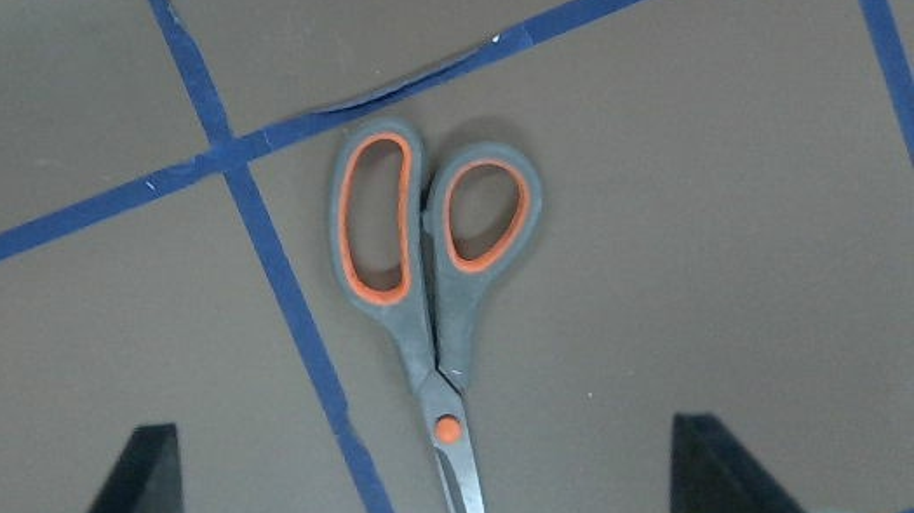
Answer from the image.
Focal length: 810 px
- remaining gripper advance to the scissors at <429, 312> (centimetres): 14.3
- the scissors at <429, 312> lateral side relative to the gripper: right
